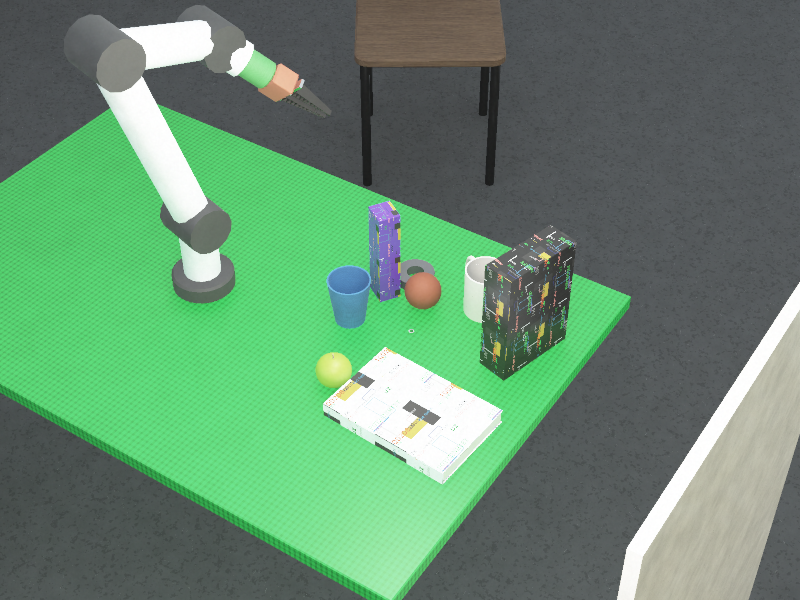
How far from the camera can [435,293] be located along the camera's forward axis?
7.546 feet

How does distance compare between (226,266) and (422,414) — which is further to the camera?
(226,266)

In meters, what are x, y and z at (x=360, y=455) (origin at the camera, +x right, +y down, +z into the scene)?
(-0.063, 0.250, 2.084)

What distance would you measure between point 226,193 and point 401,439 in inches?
29.98

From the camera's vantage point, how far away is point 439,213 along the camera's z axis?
3934 mm

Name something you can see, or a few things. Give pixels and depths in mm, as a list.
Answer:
- cup [349,295]: 2232 mm
- box [526,301]: 2118 mm

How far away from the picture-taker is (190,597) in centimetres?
291.7

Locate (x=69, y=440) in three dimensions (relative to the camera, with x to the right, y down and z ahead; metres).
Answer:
(-0.831, 0.353, 3.263)

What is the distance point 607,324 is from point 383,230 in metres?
0.435

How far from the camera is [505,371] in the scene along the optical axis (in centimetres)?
219.1

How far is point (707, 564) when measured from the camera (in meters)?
1.954

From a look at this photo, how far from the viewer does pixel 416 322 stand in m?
2.313

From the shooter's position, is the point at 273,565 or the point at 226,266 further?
the point at 273,565

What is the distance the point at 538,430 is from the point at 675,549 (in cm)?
163.8

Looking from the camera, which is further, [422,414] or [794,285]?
[794,285]

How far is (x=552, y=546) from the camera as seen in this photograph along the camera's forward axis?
301.9cm

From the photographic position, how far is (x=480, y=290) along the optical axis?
89.01 inches

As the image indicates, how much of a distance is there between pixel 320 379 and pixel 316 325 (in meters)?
0.164
